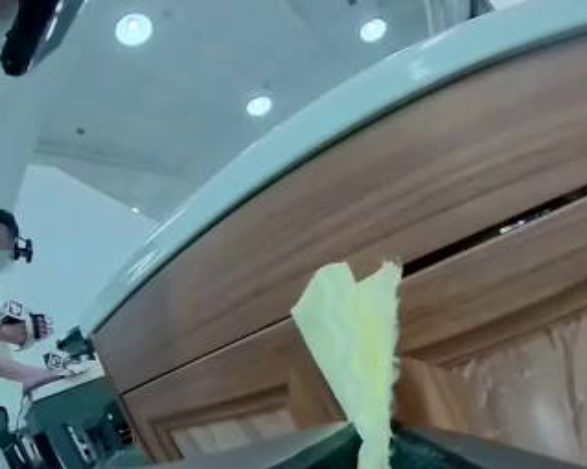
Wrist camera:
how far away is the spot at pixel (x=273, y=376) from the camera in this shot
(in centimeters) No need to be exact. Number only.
16
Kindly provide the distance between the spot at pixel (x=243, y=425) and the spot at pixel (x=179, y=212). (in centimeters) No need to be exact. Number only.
16
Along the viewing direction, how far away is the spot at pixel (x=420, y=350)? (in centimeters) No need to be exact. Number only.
11
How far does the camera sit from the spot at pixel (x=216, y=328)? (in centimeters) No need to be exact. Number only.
18
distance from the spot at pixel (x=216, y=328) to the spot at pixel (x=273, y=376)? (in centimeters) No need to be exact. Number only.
5
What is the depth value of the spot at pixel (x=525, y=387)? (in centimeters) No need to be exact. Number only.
9
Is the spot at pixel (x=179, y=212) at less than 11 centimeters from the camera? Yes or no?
no
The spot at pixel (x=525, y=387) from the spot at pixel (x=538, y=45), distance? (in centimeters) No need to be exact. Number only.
17
